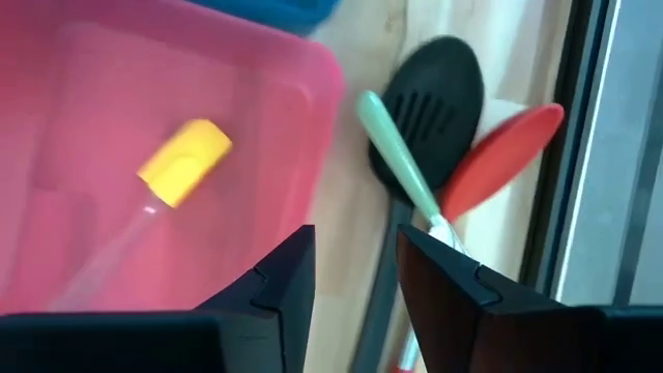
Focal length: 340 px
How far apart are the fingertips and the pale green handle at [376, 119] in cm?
approx 11.4 cm
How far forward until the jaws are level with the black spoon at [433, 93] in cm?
13.1 cm.
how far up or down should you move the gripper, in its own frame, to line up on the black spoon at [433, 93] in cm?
Just 3.3 cm up.
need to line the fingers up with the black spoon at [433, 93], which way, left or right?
The answer is right.
